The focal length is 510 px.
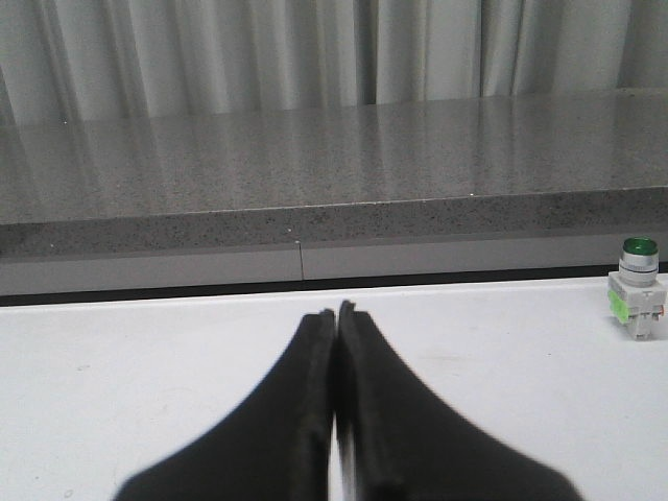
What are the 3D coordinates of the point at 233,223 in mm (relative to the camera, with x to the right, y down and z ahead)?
(-101, -6, 512)

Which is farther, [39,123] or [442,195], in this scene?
[39,123]

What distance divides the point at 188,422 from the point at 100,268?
0.775ft

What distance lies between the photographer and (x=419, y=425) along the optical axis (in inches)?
2.67

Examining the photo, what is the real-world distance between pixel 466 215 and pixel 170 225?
29.2 cm

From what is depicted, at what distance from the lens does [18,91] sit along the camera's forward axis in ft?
3.40

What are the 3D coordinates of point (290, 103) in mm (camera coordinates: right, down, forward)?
(-89, -255, 1045)

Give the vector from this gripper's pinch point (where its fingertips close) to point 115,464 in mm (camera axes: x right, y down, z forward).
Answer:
(-145, 123, 229)

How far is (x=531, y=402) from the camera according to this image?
1.218 feet

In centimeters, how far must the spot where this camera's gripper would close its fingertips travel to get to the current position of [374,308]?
39.3

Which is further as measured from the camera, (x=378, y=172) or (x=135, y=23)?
(x=135, y=23)

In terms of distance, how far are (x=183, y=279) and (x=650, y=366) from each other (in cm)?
43.3

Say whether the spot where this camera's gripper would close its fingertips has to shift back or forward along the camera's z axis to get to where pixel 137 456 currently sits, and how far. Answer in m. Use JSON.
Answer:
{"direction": "forward", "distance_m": 0.234}

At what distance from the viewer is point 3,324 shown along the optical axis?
20.58 inches

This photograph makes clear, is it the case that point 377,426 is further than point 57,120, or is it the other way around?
point 57,120

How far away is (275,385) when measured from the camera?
0.08m

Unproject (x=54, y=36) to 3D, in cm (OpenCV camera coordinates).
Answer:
(-55.0, -38.0, 102.2)

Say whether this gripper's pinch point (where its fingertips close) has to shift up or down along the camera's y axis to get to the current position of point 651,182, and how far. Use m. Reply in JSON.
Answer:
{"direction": "up", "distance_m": 0.078}

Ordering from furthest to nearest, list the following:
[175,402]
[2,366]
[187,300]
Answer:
[187,300] → [2,366] → [175,402]

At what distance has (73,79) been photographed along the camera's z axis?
1032 mm

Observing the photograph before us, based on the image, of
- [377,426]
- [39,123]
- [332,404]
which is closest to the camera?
[377,426]

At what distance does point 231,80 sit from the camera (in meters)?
1.02

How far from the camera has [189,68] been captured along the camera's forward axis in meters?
1.04

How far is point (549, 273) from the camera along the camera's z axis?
53.0cm

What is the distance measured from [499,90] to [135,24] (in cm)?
71.9

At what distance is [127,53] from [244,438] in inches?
43.95
